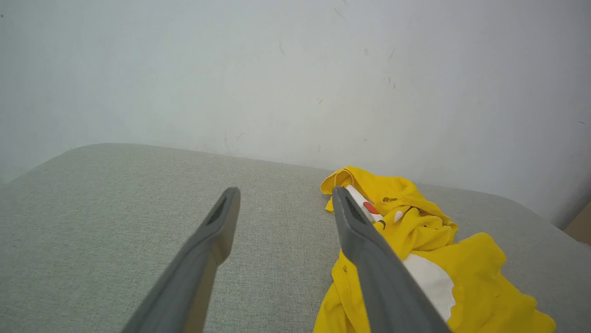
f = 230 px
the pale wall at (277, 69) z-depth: 21.2 inches
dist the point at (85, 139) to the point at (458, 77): 39.2 inches
